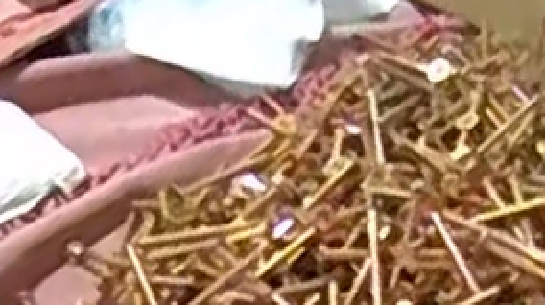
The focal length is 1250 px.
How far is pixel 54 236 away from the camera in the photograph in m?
0.65

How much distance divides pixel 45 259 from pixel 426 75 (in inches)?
8.99

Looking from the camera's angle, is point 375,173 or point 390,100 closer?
point 375,173

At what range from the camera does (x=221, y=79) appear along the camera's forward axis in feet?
2.57

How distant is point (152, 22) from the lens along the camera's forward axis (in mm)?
794

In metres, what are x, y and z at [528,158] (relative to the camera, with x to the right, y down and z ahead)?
(0.131, 0.003, 0.639)

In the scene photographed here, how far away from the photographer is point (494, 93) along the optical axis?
26.72 inches

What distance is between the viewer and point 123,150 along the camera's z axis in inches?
29.31

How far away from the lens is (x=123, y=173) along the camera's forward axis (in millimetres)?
707

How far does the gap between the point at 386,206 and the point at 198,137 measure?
18.7 cm

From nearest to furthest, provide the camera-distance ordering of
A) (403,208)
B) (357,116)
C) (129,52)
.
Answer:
(403,208) < (357,116) < (129,52)

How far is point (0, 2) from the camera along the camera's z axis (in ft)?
2.74

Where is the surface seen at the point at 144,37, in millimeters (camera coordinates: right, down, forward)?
(-80, -72, 789)

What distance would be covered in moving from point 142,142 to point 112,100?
47 millimetres

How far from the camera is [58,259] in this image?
65.0 cm

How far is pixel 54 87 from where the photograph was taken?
30.04 inches

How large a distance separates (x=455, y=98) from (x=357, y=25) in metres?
0.18

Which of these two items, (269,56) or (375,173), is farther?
(269,56)

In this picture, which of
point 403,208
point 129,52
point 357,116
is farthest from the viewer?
point 129,52

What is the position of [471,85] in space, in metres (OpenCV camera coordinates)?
(0.108, -0.036, 0.681)

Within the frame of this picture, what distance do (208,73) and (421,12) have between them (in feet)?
0.58

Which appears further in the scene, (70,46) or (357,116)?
(70,46)

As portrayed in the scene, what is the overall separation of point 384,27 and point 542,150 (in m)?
0.23
